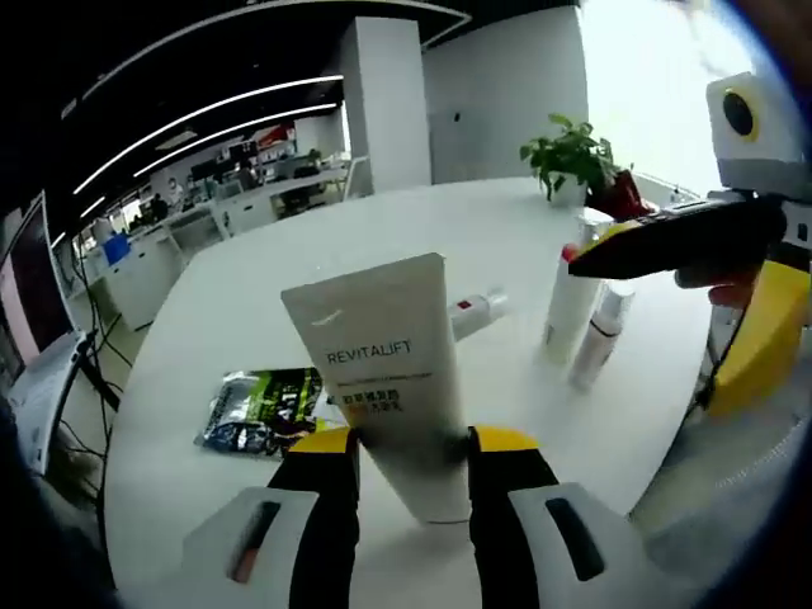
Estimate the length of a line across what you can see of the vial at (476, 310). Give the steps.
True span ≈ 4.2 cm
Edges: (470, 297), (485, 327)
Span in pixels = √((485 - 470)² + (327 - 297)²) = 34 px
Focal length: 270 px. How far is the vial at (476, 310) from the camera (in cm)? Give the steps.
Depth = focal length · true span / span in pixels = 270 · 4.2 / 34 = 33.4 cm
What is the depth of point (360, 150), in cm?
253.6
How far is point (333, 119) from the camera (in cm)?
432.8
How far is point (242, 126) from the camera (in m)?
3.53
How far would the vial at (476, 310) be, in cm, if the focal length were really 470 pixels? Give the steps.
Depth = focal length · true span / span in pixels = 470 · 4.2 / 34 = 58.1 cm
